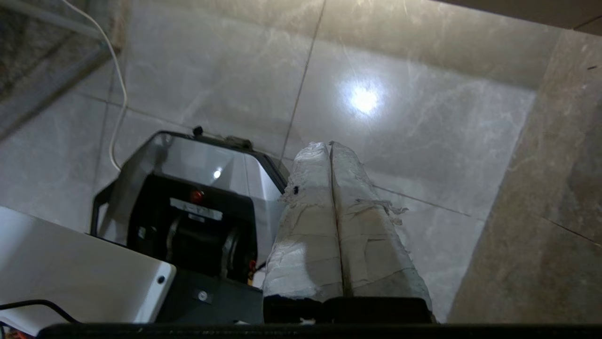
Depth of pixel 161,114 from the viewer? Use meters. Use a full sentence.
Pixel 161,114 lies at roughly 0.901 meters from the camera.
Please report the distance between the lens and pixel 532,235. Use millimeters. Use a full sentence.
Measured from the camera, pixel 532,235 is 592 millimeters away.
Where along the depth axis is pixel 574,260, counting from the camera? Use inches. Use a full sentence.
Pixel 574,260 has a depth from the camera of 18.4 inches.
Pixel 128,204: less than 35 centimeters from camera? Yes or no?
No.
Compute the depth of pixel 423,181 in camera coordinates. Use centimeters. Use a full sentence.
The distance between the lens and pixel 423,181 is 77.6 centimeters.
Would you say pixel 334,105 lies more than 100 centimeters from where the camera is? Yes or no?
No.
